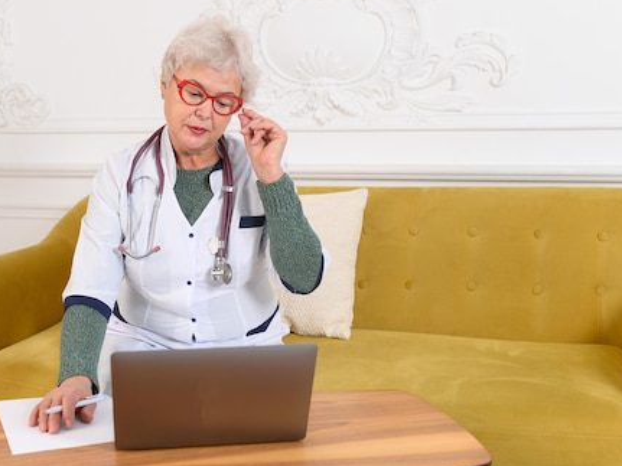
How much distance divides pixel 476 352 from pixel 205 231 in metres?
0.94

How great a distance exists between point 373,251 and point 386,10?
2.69 feet

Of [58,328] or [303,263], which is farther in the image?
[58,328]

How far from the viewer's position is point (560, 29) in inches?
106

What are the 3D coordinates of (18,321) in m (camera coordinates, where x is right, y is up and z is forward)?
(-0.88, -0.26, 2.44)

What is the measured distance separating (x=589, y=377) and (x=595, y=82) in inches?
41.3

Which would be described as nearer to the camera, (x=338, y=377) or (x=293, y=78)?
(x=338, y=377)

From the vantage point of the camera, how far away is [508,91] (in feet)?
9.00

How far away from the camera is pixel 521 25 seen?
2.71 m

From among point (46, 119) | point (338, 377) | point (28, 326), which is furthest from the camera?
point (46, 119)

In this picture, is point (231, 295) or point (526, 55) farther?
point (526, 55)

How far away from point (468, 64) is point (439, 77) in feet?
0.33

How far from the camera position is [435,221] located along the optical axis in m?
2.59

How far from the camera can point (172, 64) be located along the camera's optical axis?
1.68 metres

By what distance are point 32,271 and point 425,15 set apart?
152 centimetres

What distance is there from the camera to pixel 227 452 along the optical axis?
48.0 inches

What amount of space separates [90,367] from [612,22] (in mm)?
1976

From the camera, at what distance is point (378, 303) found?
102 inches

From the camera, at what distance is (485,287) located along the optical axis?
8.31 ft

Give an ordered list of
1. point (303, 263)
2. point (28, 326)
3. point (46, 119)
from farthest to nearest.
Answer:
point (46, 119) → point (28, 326) → point (303, 263)

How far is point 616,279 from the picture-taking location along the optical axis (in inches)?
96.5

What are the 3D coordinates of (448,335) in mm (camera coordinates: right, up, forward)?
(411, -308, 2531)

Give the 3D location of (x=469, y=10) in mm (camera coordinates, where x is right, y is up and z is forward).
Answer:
(516, 725, 2731)
